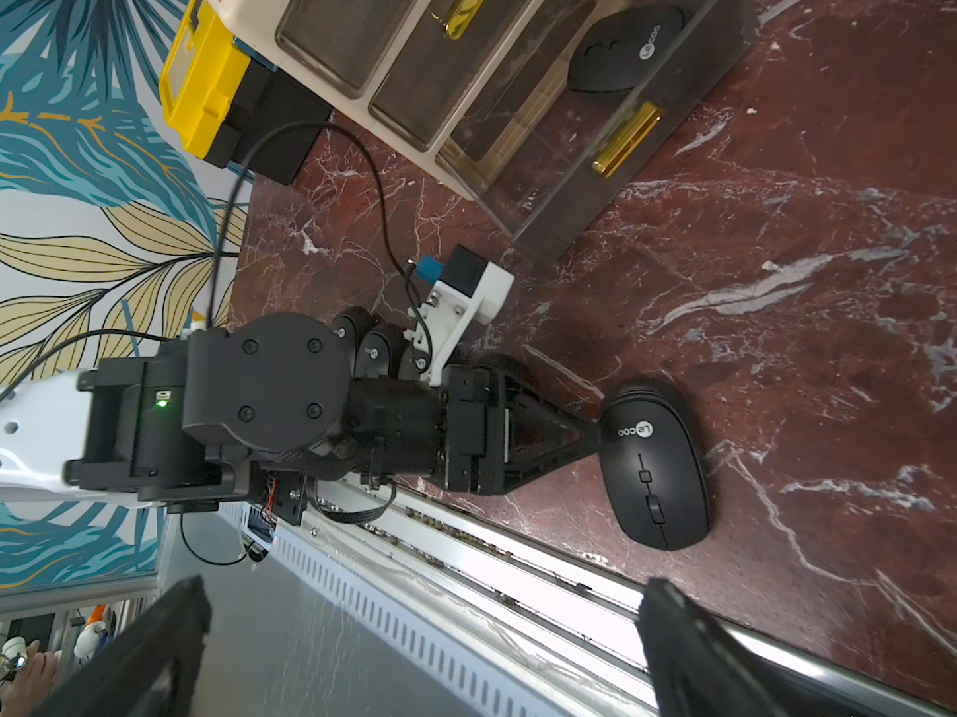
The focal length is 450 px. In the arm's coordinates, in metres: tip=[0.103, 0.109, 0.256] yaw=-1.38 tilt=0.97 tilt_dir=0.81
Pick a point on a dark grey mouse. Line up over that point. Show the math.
Dark grey mouse: at (652, 464)
Where the gripper would land: (675, 526)
Gap right in the picture ≈ -0.006 m
Gap up in the picture ≈ 0.034 m
Picture right, in the arm's axes = (cos(yaw), sin(yaw)) = (cos(-1.38), sin(-1.38)) = (0.190, -0.982)
Picture up, in the arm's axes = (-sin(yaw), cos(yaw)) = (0.982, 0.190)
Move = gap right × picture right + gap up × picture up = -0.006 × (0.190, -0.982) + 0.034 × (0.982, 0.190) = (0.032, 0.012) m
New position = tip + move = (0.103, 0.109) + (0.032, 0.012) = (0.135, 0.121) m
Distance to move = √(0.032² + 0.012²) = 0.034 m
Lined up before moving (within 0.02 m)? 0.034 ≥ 0.02, so no
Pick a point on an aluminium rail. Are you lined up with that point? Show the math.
Aluminium rail: at (481, 560)
Where the gripper would land: (675, 526)
Gap right in the picture ≈ -0.154 m
Gap up in the picture ≈ -0.036 m
Picture right, in the arm's axes = (cos(yaw), sin(yaw)) = (cos(-1.38), sin(-1.38)) = (0.190, -0.982)
Picture up, in the arm's axes = (-sin(yaw), cos(yaw)) = (0.982, 0.190)
Move = gap right × picture right + gap up × picture up = -0.154 × (0.190, -0.982) + (-0.036) × (0.982, 0.190) = (-0.065, 0.144) m
New position = tip + move = (0.103, 0.109) + (-0.065, 0.144) = (0.038, 0.253) m
Distance to move = √((-0.065)² + 0.144²) = 0.158 m
Lined up (within 0.02 m)? 0.158 ≥ 0.02, so no
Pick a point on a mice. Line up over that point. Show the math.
Mice: at (626, 51)
Where the gripper would land: (675, 526)
Gap right in the picture ≈ 0.014 m (as if seen from straight overhead; perspective puts the point's pixel left of the landing spot)
Gap up in the picture ≈ 0.296 m
Picture right, in the arm's axes = (cos(yaw), sin(yaw)) = (cos(-1.38), sin(-1.38)) = (0.190, -0.982)
Picture up, in the arm's axes = (-sin(yaw), cos(yaw)) = (0.982, 0.190)
Move = gap right × picture right + gap up × picture up = 0.014 × (0.190, -0.982) + 0.296 × (0.982, 0.190) = (0.293, 0.042) m
New position = tip + move = (0.103, 0.109) + (0.293, 0.042) = (0.396, 0.151) m
Distance to move = √(0.293² + 0.042²) = 0.296 m
Lined up before moving (within 0.02 m)? 0.296 ≥ 0.02, so no
